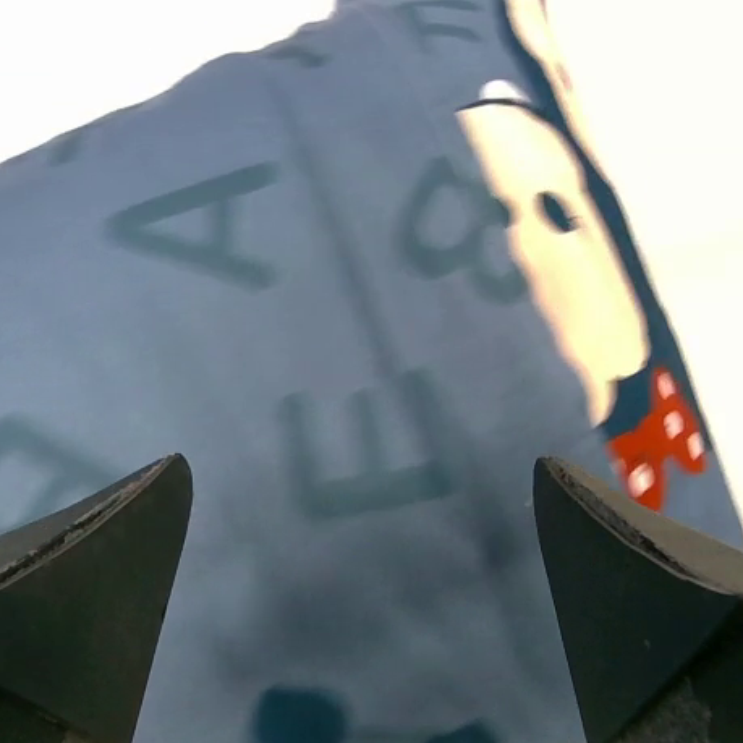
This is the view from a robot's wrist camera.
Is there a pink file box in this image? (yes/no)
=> No.
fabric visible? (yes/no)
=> Yes.
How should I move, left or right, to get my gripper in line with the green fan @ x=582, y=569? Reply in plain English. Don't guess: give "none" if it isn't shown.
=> none
